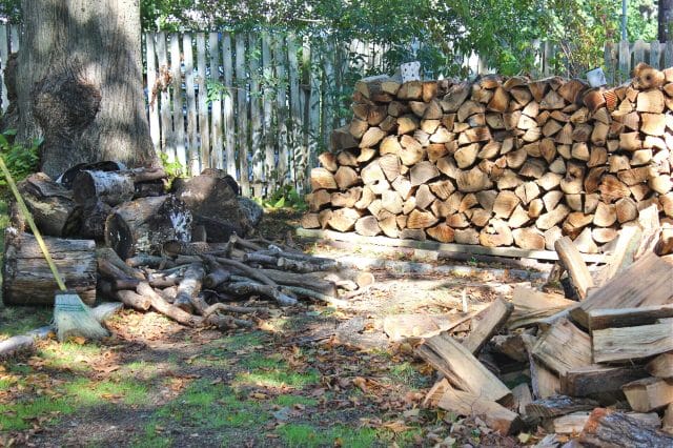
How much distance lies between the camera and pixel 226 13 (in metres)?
15.3

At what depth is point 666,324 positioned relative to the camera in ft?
12.6

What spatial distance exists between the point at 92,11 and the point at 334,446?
6601 mm

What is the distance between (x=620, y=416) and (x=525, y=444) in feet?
2.19

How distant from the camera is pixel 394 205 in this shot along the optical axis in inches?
339

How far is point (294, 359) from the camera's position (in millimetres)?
5348

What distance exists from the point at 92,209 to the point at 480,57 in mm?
5579

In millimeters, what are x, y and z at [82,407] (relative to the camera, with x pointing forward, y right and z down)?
(4484, -1434, 1037)

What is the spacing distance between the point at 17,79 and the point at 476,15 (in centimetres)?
635

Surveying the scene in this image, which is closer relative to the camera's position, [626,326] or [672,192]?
[626,326]

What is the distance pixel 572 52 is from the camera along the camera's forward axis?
11.4 meters

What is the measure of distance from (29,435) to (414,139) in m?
5.41

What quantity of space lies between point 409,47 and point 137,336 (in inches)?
239

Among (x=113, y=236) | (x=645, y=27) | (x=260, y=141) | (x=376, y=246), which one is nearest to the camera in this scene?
(x=113, y=236)

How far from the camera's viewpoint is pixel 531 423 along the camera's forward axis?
4.09m

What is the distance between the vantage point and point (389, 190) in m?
8.66

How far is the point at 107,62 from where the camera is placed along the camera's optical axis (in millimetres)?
9031

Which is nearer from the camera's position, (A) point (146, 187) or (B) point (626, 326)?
(B) point (626, 326)

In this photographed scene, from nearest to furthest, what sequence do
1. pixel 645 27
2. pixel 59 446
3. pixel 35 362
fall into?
pixel 59 446 < pixel 35 362 < pixel 645 27

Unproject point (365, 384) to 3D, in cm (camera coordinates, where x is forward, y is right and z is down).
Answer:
(486, 18, 98)

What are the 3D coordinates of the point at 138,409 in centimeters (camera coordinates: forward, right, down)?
(449, -112, 105)

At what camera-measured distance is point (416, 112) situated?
27.7 feet

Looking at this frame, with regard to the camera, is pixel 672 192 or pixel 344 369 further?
pixel 672 192
